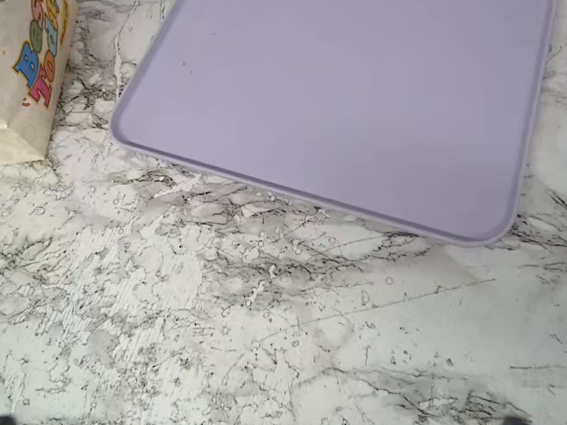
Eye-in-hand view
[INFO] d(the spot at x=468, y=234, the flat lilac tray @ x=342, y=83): 7 in
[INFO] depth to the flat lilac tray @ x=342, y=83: 18 in
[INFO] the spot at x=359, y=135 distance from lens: 17 in
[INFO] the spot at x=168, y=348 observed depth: 16 in
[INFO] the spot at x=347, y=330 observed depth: 15 in
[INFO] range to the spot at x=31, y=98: 19 in
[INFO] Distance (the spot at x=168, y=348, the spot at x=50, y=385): 4 in
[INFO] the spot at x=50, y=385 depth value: 16 in
